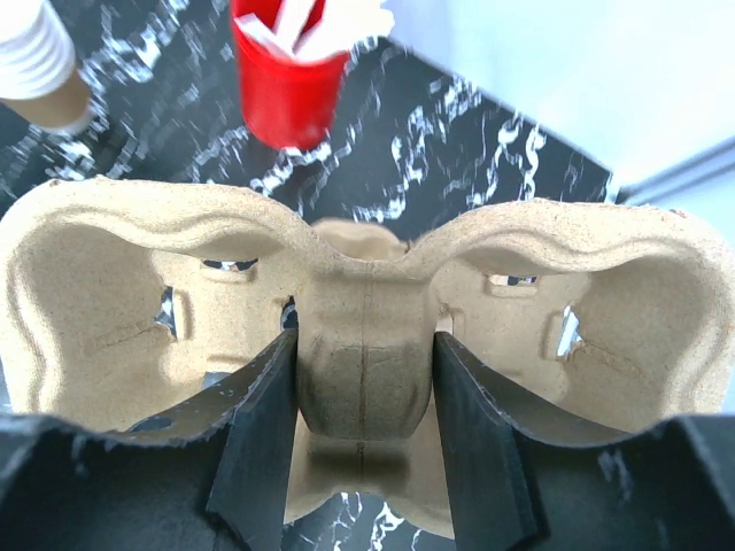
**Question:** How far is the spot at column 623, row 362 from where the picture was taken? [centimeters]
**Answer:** Around 14.5 centimeters.

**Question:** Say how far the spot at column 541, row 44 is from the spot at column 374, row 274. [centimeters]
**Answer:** Roughly 49.0 centimeters.

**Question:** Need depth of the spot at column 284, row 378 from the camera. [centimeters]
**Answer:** 11.4 centimeters from the camera.

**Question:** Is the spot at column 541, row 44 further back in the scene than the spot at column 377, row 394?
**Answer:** Yep.

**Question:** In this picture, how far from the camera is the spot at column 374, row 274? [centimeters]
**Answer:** Close to 11.5 centimeters.

